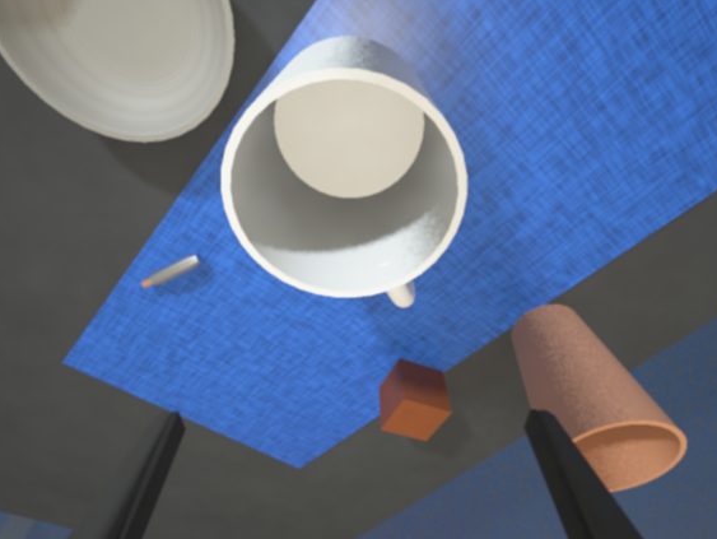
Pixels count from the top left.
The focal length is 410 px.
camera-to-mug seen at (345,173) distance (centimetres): 24.1
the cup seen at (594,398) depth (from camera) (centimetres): 22.6
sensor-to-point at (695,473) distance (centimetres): 157.3
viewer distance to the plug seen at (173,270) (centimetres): 27.4
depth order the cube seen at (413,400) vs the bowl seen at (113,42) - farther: cube
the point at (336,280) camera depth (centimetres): 17.9
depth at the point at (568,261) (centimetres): 28.2
